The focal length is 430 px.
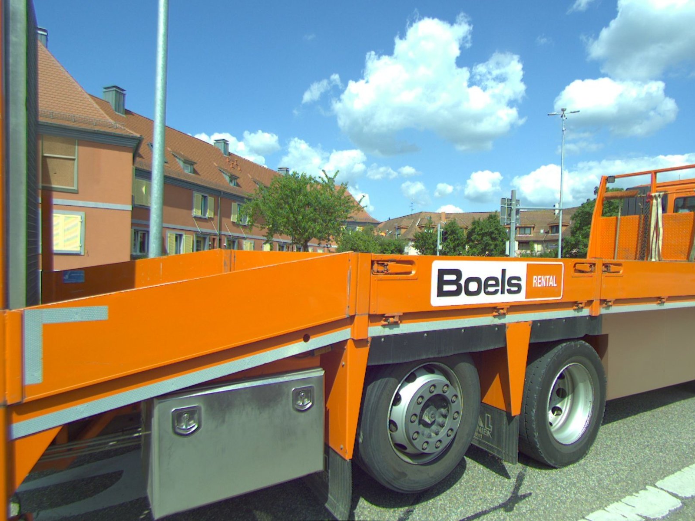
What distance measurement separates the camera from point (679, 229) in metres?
6.73

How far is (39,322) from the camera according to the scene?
9.44 ft

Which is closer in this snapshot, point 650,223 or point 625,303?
point 625,303

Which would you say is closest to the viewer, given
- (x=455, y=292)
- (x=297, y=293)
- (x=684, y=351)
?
(x=297, y=293)

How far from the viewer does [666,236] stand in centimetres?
685

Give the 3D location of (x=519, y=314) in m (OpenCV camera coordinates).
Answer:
(1.17, 0.35, 2.93)

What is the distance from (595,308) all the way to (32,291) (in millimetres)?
4558

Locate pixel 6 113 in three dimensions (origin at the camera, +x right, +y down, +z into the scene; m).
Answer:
(-2.14, -0.88, 2.65)

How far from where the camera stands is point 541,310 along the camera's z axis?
3085 millimetres

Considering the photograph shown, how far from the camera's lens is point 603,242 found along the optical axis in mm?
7677

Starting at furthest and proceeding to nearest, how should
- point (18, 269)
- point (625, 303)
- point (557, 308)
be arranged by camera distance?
point (625, 303)
point (557, 308)
point (18, 269)

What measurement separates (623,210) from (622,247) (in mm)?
776

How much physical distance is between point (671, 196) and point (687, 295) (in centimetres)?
408

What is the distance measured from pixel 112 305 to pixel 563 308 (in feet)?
11.5

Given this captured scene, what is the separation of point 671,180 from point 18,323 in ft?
29.9

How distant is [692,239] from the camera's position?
6.57 m

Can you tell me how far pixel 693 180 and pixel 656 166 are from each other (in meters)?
0.71

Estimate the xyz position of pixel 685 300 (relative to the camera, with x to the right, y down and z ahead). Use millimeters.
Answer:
(3430, 393, 4397)

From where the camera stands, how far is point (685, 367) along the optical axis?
20.3 ft

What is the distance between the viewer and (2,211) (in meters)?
2.68

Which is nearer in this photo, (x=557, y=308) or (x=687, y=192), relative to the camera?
(x=557, y=308)

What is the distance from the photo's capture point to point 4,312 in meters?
2.66

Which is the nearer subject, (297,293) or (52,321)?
(297,293)
